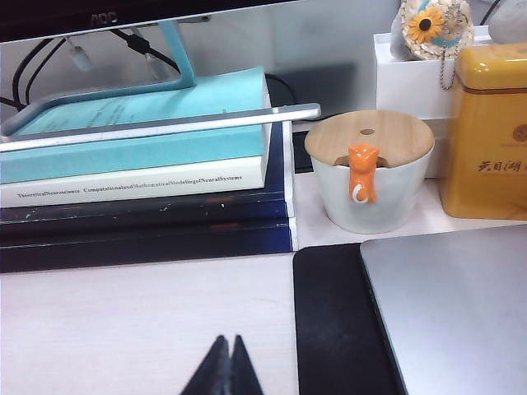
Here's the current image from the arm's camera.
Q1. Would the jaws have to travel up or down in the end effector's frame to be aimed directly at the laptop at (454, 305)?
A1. down

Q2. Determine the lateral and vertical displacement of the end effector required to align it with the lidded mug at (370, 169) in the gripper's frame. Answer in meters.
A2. 0.079 right; 0.044 down

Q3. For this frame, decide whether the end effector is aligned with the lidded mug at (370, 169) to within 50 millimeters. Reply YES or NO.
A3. NO

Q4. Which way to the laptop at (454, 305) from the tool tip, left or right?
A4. right

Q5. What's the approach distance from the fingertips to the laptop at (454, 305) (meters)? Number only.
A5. 0.106

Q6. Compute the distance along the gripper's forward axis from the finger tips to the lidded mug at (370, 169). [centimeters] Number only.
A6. 18.1

